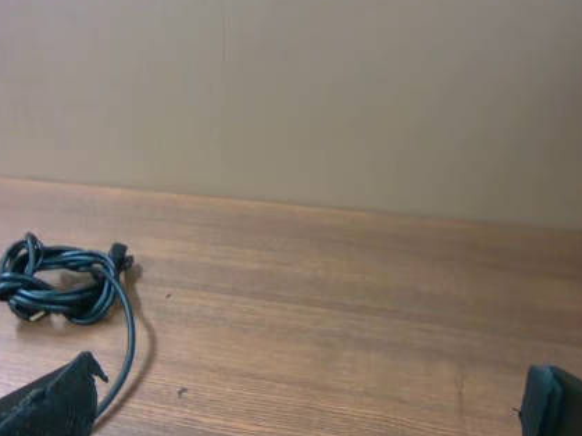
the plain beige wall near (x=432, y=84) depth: 21.5 inches
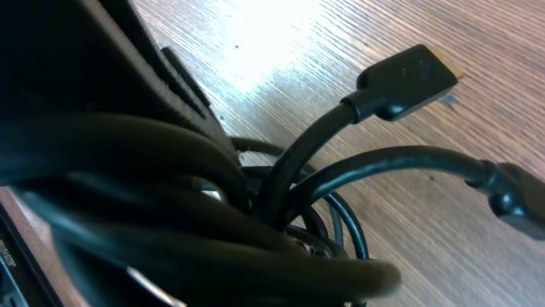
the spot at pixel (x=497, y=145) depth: 6.3 inches
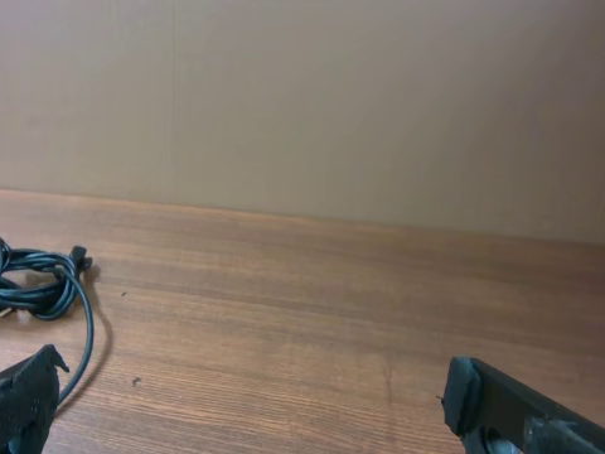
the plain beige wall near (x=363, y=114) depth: 22.6 inches
